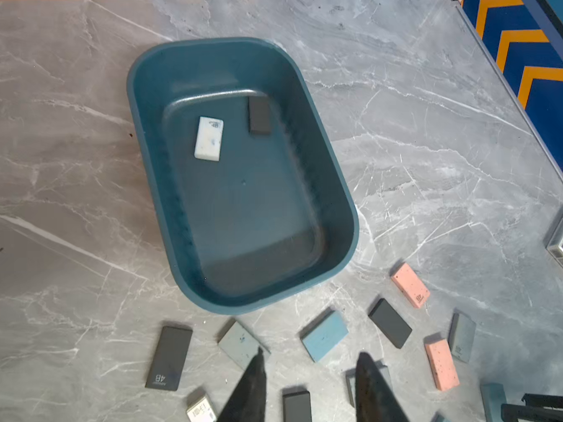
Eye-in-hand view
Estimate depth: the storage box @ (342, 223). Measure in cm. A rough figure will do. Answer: 28cm
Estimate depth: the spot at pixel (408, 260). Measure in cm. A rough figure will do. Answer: 33cm
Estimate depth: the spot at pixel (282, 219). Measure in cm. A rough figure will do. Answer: 31cm
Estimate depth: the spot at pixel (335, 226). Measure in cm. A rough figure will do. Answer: 29cm
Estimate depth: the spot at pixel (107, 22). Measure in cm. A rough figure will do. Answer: 35cm
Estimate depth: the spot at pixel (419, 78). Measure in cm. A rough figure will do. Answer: 42cm
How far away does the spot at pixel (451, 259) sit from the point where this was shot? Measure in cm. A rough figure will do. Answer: 34cm
